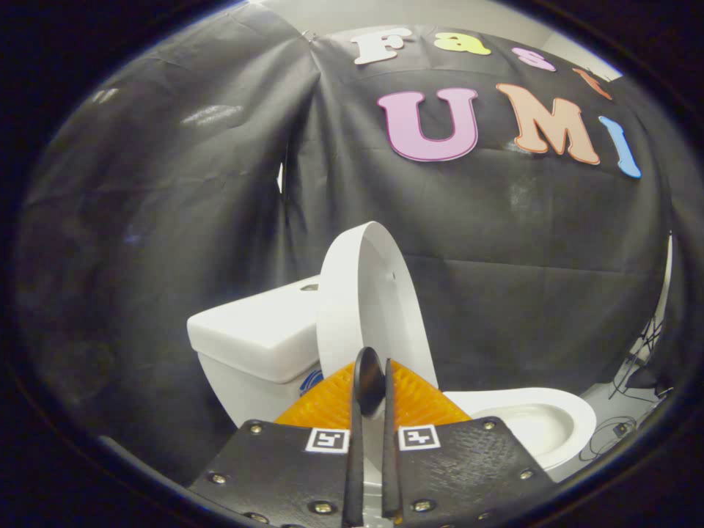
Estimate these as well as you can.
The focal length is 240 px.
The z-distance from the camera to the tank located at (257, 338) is 14.0 cm.
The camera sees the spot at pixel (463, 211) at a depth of 65.0 cm.
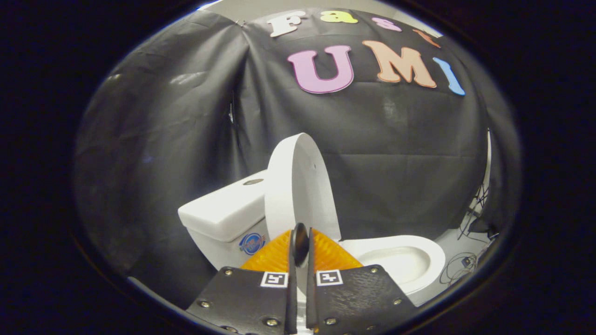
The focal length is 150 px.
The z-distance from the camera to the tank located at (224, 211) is 16.9 cm.
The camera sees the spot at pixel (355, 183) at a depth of 71.6 cm.
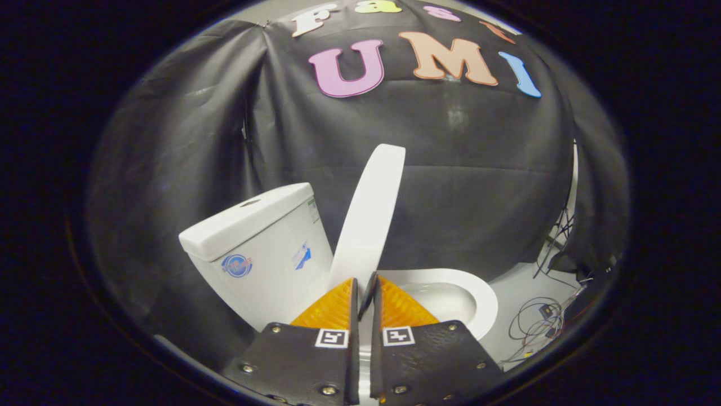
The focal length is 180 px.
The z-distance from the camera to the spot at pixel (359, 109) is 63.3 cm.
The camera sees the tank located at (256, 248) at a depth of 27.1 cm.
